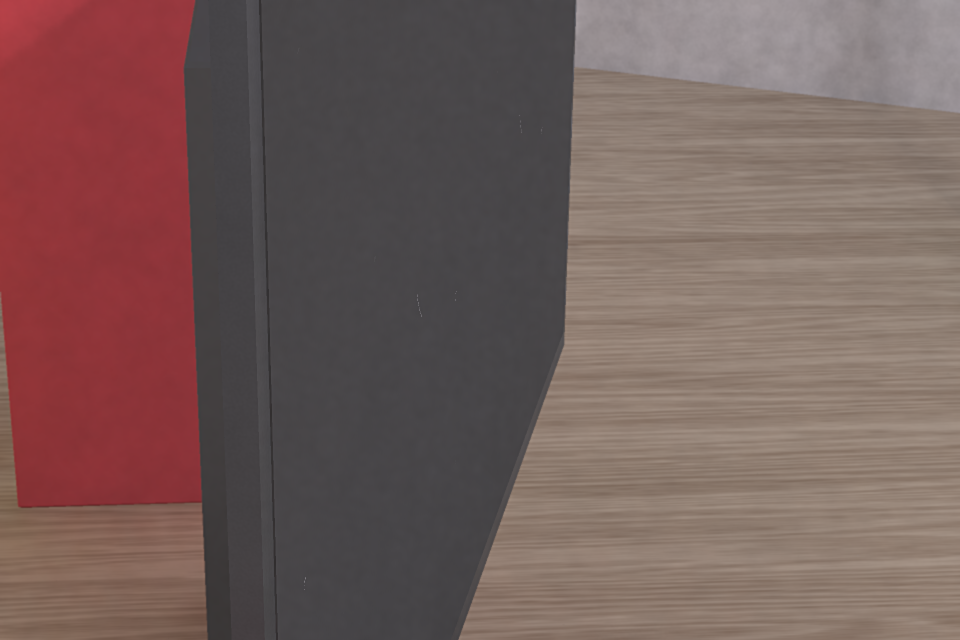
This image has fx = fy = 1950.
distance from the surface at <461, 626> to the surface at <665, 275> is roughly 2.47 meters
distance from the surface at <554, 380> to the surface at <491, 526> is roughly 1.99 meters
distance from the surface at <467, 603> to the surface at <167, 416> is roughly 1.66 meters
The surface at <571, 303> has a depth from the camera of 3.06 meters.
